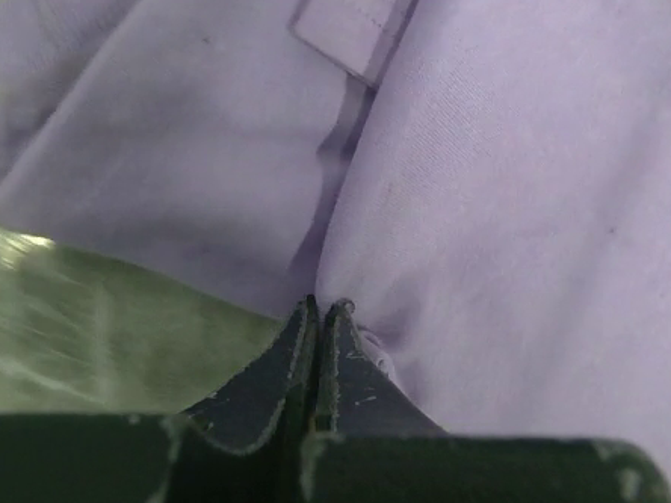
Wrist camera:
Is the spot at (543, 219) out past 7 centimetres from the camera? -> yes
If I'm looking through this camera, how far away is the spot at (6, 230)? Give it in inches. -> 5.4 inches
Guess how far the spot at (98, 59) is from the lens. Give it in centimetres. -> 12.6 centimetres
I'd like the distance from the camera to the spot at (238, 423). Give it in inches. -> 3.0 inches
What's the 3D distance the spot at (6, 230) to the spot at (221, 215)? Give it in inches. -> 1.9 inches
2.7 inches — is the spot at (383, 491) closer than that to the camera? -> yes
